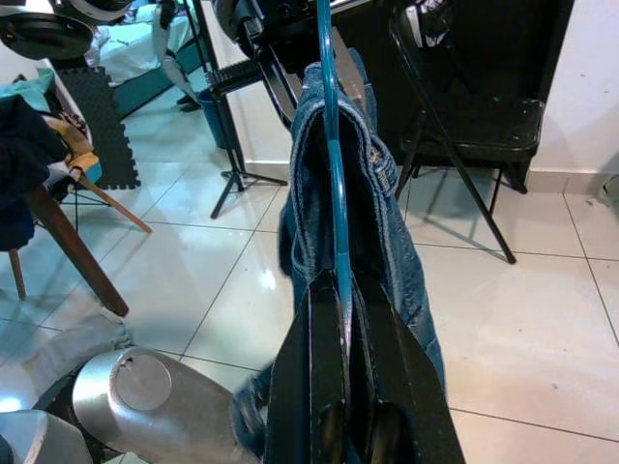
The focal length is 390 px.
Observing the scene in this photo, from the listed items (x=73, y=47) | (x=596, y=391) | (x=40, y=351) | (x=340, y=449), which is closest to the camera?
(x=340, y=449)

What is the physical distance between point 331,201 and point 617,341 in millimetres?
1118

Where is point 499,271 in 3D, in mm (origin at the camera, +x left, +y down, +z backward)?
(-548, 131, -1123)

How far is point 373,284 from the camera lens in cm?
9.1

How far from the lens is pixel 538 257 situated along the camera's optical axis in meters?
1.13

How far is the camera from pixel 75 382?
320 millimetres

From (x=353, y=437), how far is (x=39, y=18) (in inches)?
13.30

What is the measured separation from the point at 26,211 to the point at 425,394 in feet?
3.95

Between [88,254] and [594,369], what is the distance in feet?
4.40

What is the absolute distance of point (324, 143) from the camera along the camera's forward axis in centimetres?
10.5

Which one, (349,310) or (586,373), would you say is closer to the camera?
(349,310)

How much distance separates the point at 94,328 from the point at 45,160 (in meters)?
0.55

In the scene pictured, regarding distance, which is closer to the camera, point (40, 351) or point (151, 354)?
point (151, 354)

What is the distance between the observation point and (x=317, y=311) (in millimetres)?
80

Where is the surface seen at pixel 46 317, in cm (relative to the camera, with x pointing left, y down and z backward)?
(87.5, 30.8, -130.6)

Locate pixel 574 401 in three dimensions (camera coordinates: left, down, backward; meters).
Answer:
(-0.572, 0.380, -0.842)

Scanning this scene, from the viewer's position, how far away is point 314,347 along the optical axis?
0.234 ft

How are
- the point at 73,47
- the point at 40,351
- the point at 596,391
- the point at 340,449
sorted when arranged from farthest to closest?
the point at 40,351, the point at 596,391, the point at 73,47, the point at 340,449

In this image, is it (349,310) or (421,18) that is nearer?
(349,310)

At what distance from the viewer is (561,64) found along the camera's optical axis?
1102mm

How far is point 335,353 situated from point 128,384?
0.31 metres

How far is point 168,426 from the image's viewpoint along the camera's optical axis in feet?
1.07

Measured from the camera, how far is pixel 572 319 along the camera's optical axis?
0.97 m
